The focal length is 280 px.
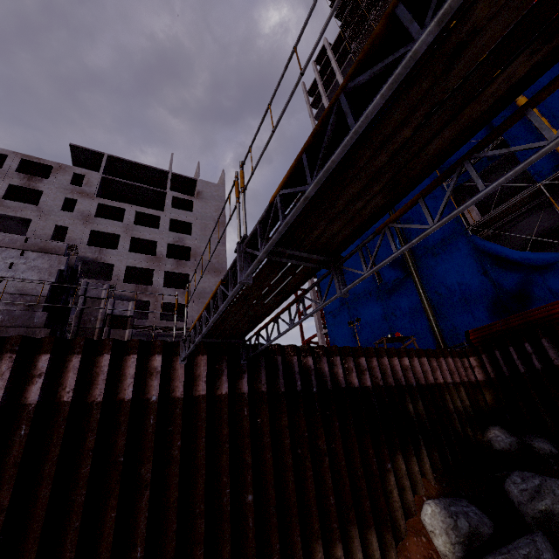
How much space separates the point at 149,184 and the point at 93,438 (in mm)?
43693

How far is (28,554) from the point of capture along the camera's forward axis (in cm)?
415

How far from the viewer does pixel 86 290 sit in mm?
6648

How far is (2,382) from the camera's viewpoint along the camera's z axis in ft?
16.0

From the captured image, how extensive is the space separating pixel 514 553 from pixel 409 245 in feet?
21.9

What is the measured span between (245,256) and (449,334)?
19.1 m

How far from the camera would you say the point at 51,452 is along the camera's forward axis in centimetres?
476

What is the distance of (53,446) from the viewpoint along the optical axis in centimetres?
480

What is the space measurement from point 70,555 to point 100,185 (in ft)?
130

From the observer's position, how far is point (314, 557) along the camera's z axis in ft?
19.1

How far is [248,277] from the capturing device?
3.23 meters

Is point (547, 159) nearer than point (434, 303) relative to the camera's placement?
Yes

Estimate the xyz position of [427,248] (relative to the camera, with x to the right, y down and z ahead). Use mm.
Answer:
(10801, -2262, 20391)

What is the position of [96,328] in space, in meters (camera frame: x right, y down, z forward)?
(-4.19, 1.13, 6.40)

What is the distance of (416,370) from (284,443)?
18.7 ft

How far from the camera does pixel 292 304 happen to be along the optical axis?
514 cm

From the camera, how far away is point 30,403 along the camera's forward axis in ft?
16.1

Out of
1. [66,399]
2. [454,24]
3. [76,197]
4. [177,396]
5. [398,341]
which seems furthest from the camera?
[76,197]

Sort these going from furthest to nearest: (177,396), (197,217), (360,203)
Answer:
(197,217) > (177,396) > (360,203)

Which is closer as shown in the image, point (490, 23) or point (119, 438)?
point (490, 23)

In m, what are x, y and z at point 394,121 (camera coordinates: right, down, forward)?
(0.94, -1.29, 2.29)

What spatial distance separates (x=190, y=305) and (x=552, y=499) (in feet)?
101

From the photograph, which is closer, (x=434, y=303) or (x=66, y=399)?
(x=66, y=399)
